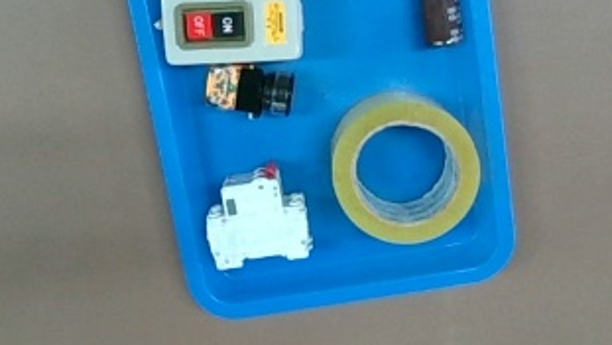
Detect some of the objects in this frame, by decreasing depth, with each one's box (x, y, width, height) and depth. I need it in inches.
white circuit breaker: [207, 164, 106, 106]; 23.6 in
yellow tape roll: [333, 93, 149, 151]; 23.2 in

